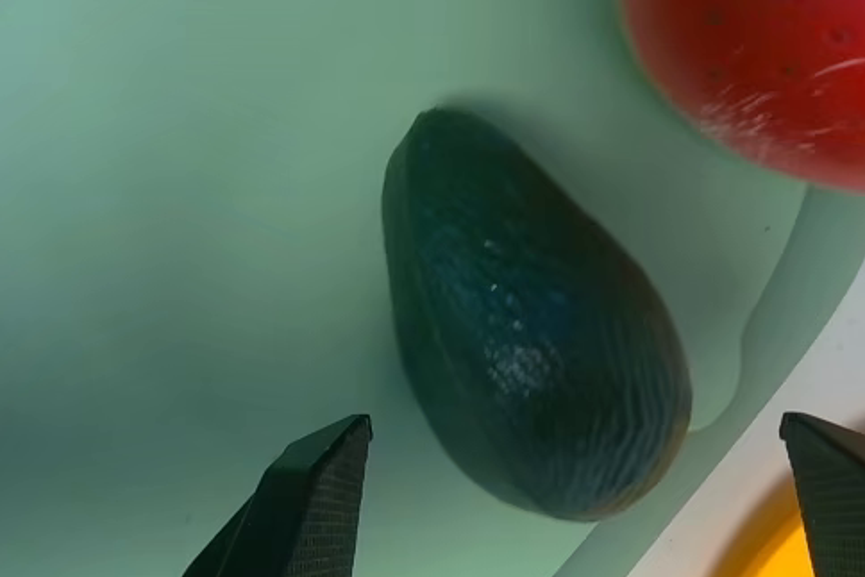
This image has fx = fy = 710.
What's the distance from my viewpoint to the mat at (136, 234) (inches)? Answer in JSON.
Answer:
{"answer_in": 5.8}
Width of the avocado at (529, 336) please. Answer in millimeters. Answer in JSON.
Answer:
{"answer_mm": 62}
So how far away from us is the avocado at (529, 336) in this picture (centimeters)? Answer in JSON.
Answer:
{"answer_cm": 14.8}
